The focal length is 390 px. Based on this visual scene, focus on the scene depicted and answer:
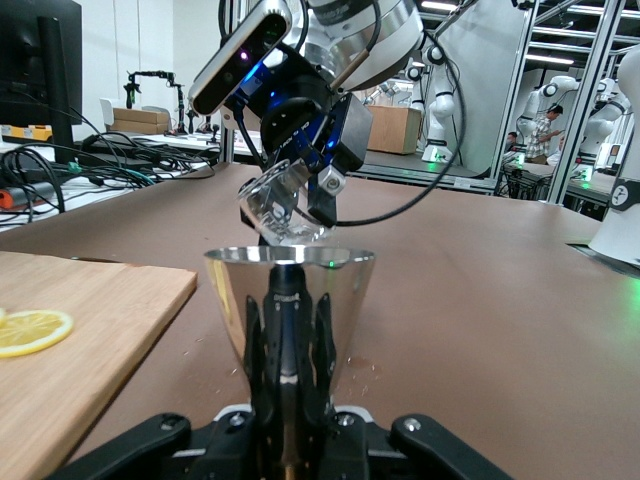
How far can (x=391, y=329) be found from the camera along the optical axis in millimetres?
382

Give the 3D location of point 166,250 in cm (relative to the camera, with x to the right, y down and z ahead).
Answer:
(-20.8, 0.8, 51.4)

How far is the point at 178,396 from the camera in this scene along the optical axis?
0.260 meters

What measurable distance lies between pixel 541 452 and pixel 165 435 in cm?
24.9

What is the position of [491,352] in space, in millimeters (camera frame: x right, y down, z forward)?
(158, 101, 362)

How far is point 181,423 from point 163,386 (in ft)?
0.562

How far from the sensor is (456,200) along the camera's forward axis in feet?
3.858

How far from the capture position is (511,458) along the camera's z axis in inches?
9.57

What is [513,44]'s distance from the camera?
190.6 cm

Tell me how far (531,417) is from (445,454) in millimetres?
229

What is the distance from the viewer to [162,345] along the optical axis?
1.027 ft

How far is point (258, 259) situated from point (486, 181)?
6.565 ft

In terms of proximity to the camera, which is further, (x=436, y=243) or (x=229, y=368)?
(x=436, y=243)

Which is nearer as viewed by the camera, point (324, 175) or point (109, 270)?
point (324, 175)

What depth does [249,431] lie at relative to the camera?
4.40 inches

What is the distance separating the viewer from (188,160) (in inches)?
49.16

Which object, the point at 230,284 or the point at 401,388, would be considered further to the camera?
the point at 401,388

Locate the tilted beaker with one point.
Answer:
[282,206]
